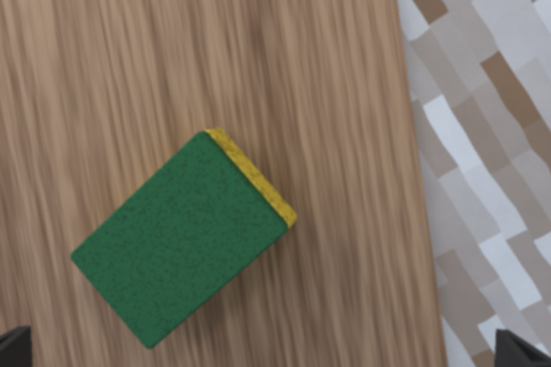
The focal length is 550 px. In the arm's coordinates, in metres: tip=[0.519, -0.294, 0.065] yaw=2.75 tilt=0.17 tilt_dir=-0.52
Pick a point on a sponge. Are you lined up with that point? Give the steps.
Sponge: pixel (183, 236)
Where the gripper would land: (332, 218)
Offset right in the picture ≈ -0.062 m
Offset up in the picture ≈ -0.005 m
Picture right, in the arm's axes = (cos(yaw), sin(yaw)) = (cos(2.75), sin(2.75)) = (-0.924, 0.382)
Picture up, in the arm's axes = (-sin(yaw), cos(yaw)) = (-0.382, -0.924)
Move = offset right · picture right + offset up · picture up = -0.062 · (-0.924, 0.382) + (-0.005) · (-0.382, -0.924) = (0.059, -0.019) m
Goal = tip + move = (0.519, -0.294) + (0.059, -0.019) = (0.578, -0.313) m
Distance to move = √(0.059² + (-0.019)²) = 0.062 m
Lined up (within 0.02 m)? 0.062 ≥ 0.02, so no
